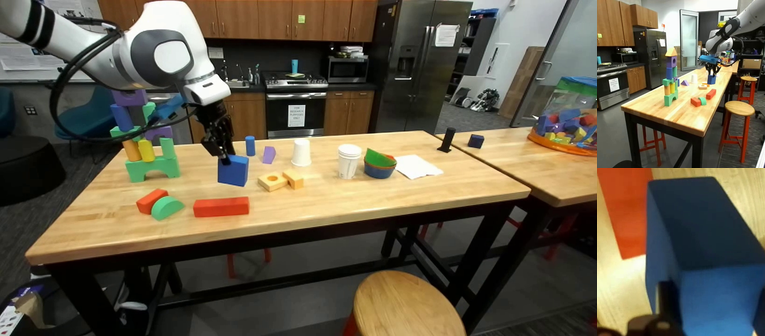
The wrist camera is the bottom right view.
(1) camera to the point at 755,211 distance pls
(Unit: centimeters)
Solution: About 33.8 cm
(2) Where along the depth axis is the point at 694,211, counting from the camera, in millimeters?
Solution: About 176 mm
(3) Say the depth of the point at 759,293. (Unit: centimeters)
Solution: About 15.8 cm
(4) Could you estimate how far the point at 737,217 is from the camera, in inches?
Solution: About 6.8 in
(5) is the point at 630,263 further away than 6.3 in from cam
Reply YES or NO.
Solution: YES
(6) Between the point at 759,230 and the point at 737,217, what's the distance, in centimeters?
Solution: About 18.1 cm
